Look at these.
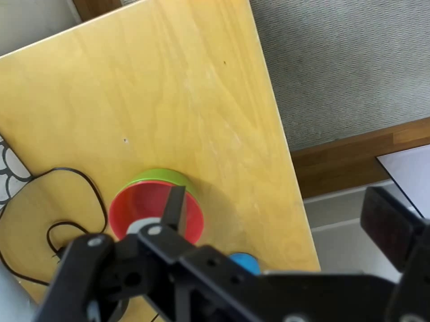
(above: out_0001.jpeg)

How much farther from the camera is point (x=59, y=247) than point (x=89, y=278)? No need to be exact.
approx. 414 mm

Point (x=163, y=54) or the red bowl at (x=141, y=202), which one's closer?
point (x=163, y=54)

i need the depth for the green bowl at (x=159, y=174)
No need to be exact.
approx. 412 mm

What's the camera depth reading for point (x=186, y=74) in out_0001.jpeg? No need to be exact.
approx. 378 mm

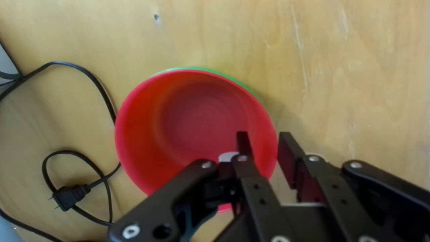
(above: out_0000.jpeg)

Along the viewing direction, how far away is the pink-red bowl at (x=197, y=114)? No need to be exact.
approx. 218 mm

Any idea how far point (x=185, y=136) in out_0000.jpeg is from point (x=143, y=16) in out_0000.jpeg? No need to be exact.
approx. 107 mm

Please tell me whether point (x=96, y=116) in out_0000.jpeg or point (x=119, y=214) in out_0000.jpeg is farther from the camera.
point (x=119, y=214) in out_0000.jpeg

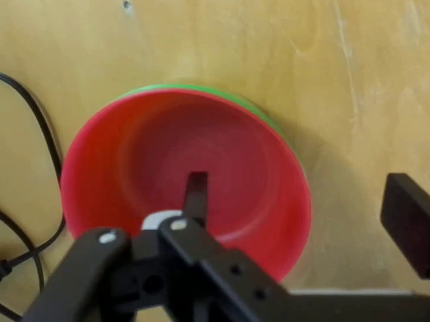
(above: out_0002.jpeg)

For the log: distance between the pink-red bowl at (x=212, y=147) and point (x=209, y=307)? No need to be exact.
approx. 144 mm

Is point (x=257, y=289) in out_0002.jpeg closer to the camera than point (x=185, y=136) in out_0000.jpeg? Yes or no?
yes

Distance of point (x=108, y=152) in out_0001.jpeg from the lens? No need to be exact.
approx. 425 mm

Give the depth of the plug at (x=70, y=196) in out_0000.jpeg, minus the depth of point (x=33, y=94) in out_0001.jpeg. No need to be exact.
-126 mm

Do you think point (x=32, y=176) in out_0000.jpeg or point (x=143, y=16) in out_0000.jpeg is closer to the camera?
point (x=143, y=16) in out_0000.jpeg

